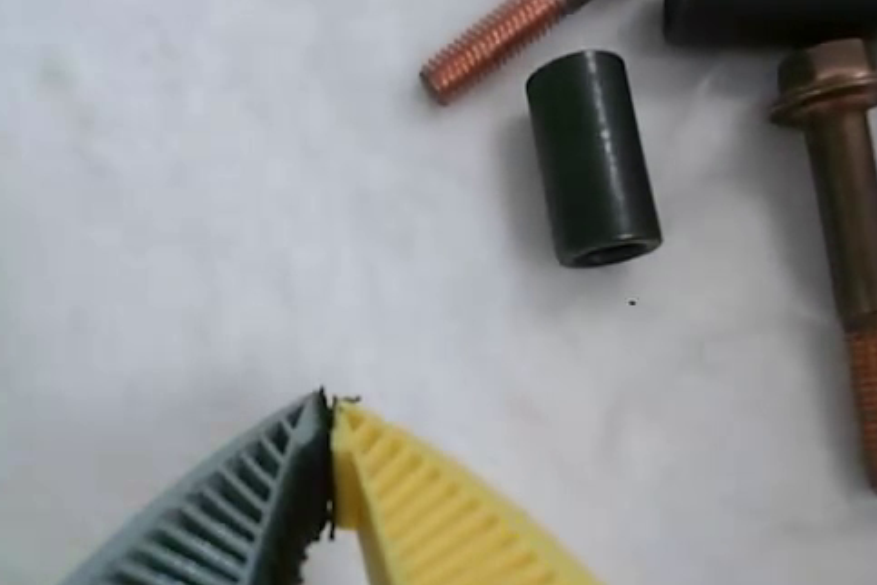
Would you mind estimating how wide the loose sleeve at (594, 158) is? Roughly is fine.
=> Close to 2 cm.
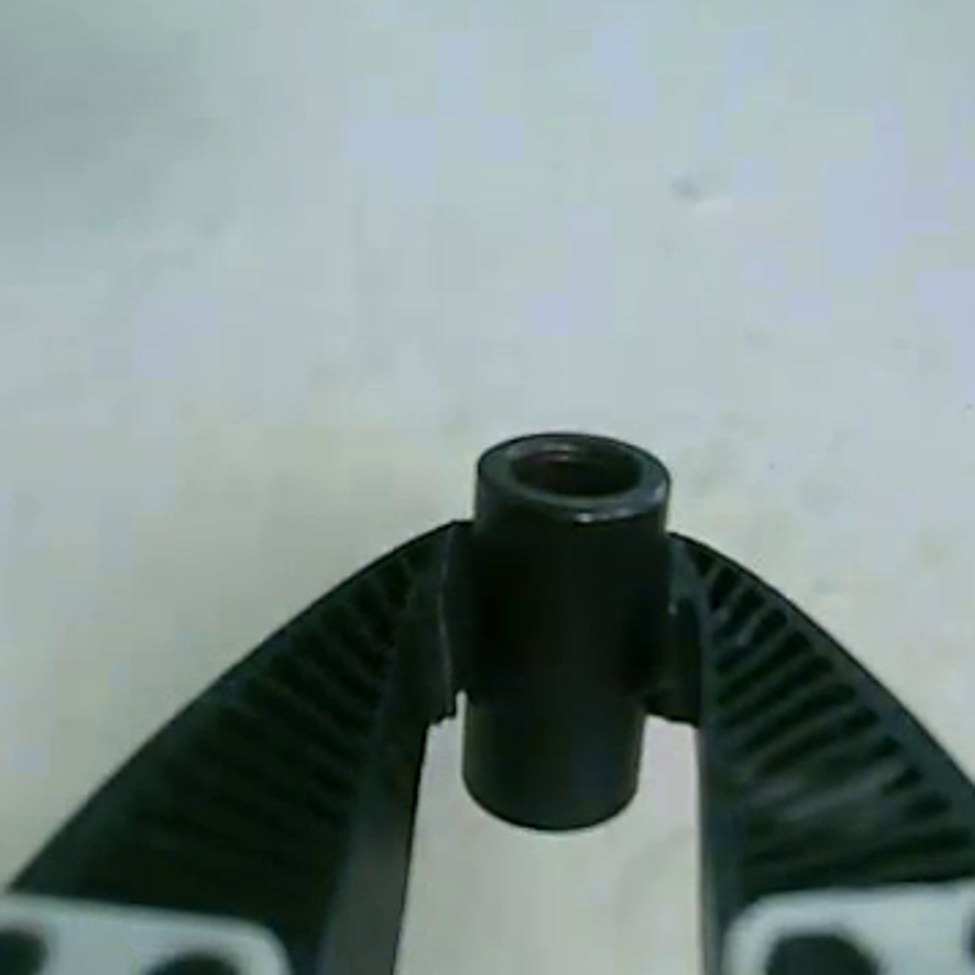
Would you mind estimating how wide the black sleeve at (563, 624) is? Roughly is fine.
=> Close to 2 cm.
